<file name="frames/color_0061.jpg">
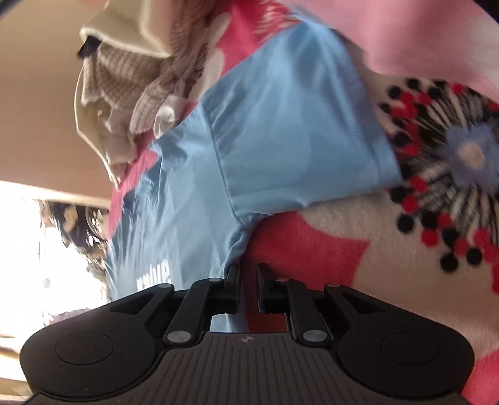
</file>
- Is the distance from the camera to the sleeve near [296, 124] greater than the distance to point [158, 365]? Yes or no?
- Yes.
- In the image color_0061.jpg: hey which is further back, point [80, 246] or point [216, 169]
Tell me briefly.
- Point [80, 246] is farther.
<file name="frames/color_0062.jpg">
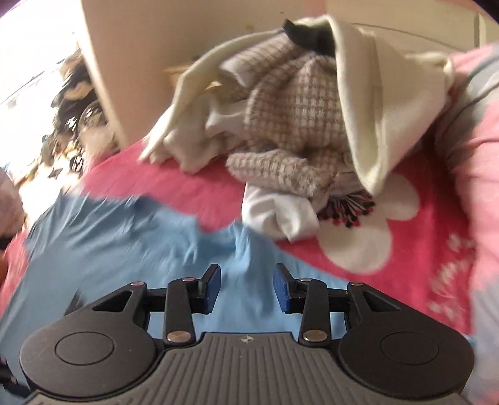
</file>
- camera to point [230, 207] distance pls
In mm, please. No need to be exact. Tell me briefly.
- Maybe 323mm.
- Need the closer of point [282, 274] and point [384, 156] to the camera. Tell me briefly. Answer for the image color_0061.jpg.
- Point [384, 156] is closest.
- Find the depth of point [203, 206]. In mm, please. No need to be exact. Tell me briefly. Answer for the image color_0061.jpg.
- Somewhere near 227mm.
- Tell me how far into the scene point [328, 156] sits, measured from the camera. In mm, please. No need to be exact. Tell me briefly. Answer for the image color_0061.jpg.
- About 136mm from the camera.
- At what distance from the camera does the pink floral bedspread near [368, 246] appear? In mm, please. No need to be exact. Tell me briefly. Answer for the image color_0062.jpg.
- The camera is 245mm from the pink floral bedspread near [368, 246].
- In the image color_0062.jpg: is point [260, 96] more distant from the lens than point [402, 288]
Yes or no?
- Yes.
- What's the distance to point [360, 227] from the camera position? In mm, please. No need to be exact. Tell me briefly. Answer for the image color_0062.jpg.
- Roughly 266mm.
